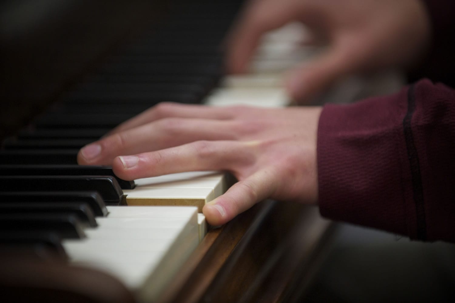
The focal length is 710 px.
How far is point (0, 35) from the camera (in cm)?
63.5
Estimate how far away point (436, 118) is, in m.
0.532
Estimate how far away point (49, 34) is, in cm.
69.9
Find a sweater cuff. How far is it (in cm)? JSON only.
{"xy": [365, 164], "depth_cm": 54.6}
